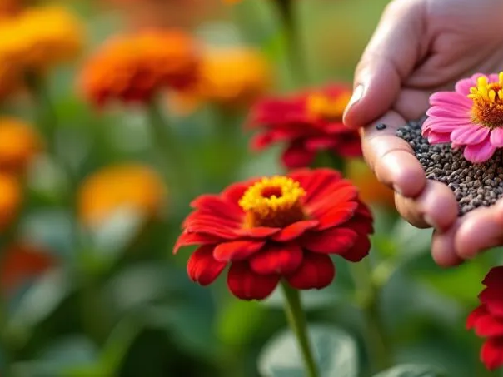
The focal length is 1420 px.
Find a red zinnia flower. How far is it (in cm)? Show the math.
Location: (277, 231)
Opposite edges: (176, 249), (371, 215)
Size in pixels = √((371 − 176)² + (249 − 215)²) = 198 px
Physical size ≈ 7.7 cm
Distance from the camera = focal length × physical size ÷ size in pixels = 1420 × 7.7 ÷ 198 = 55.2 cm
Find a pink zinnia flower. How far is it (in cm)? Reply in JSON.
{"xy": [498, 116], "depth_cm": 57.4}
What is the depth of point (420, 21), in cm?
62.9
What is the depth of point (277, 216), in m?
0.560
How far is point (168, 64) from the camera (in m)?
0.784
